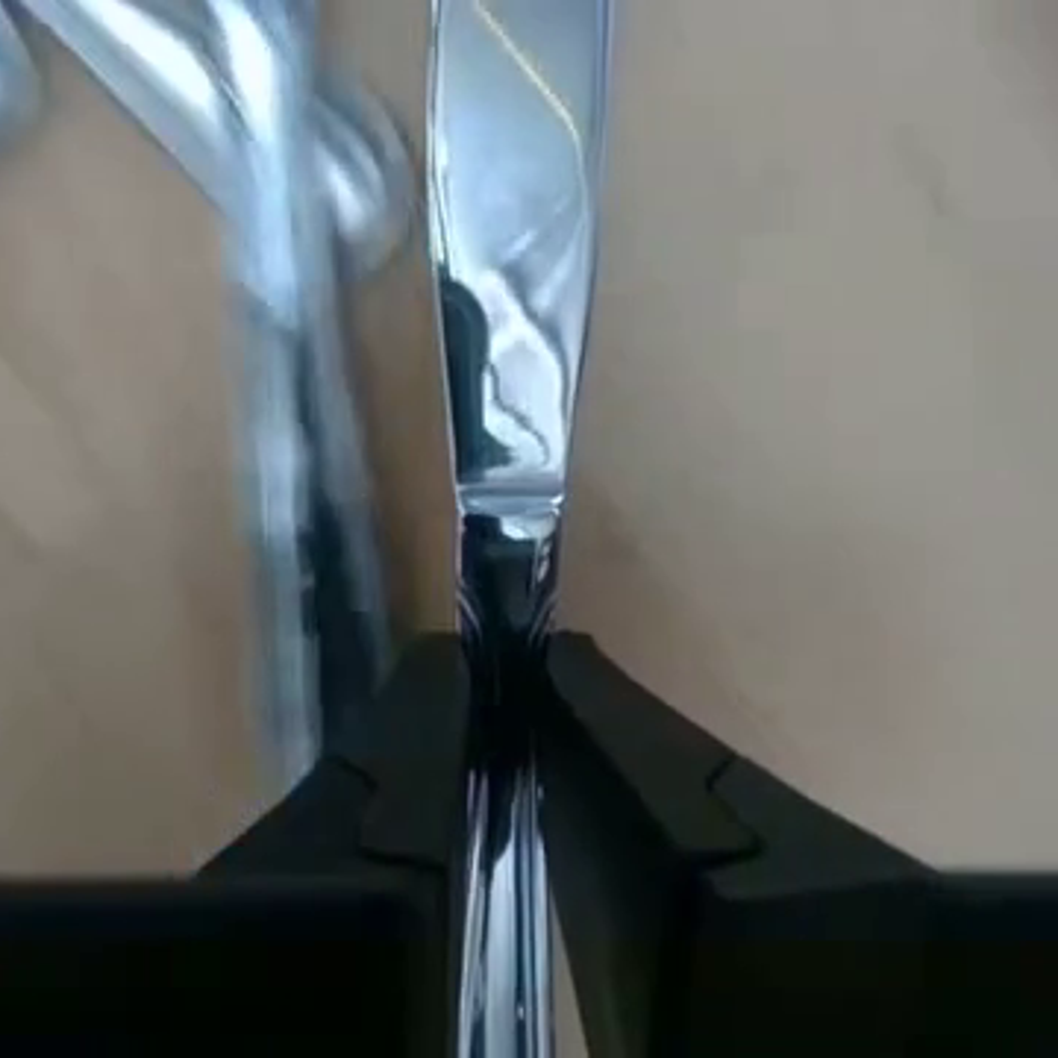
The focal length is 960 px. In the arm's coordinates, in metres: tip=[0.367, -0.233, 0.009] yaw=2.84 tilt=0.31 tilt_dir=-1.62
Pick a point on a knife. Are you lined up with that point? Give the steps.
Knife: at (504, 295)
Where the gripper would land: (493, 670)
Error right in the image ≈ 0.001 m
Error up in the image ≈ 0.045 m
Image right, in the arm's axes = (cos(yaw), sin(yaw)) = (cos(2.84), sin(2.84)) = (-0.955, 0.297)
Image up, in the arm's axes = (-sin(yaw), cos(yaw)) = (-0.297, -0.955)
Move = error right × image right + error up × image up = 0.001 × (-0.955, 0.297) + 0.045 × (-0.297, -0.955) = (-0.014, -0.043) m
New position = tip + move = (0.367, -0.233) + (-0.014, -0.043) = (0.353, -0.276) m
Length of the move = √((-0.014)² + (-0.043)²) = 0.045 m
Lined up (within 0.02 m)? 0.045 ≥ 0.02, so no
